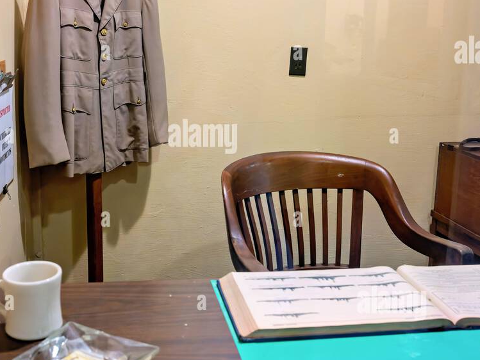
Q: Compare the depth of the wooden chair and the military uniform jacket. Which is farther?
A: The military uniform jacket
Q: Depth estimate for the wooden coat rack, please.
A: 2.05 meters
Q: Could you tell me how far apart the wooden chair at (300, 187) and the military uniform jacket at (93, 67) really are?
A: 0.68 meters
